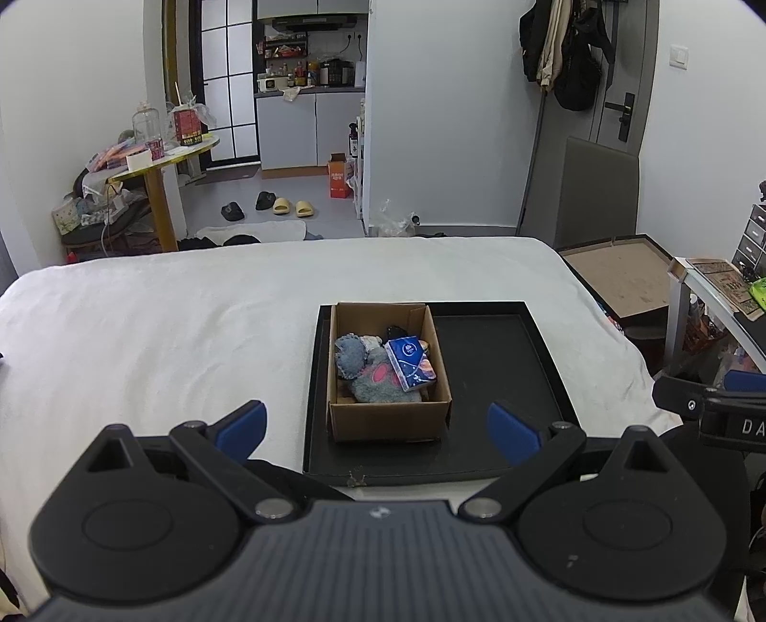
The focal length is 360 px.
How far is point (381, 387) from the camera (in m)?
0.47
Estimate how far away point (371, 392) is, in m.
0.48
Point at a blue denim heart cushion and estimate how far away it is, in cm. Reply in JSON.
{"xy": [351, 359], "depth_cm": 49.3}
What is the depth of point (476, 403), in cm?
53.2
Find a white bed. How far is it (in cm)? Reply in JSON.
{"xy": [168, 335], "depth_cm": 63.6}
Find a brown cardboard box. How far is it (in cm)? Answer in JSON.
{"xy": [390, 416], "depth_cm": 42.5}
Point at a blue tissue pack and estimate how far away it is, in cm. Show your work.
Location: (411, 363)
Edge pixels: (398, 337), (421, 386)
Span in the image = sqrt((421 - 398)^2 + (386 - 337)^2) = 54 px
True span: about 7.4 cm
Distance from the camera = focal length * true span / span in the image = 360 * 7.4 / 54 = 49.3 cm
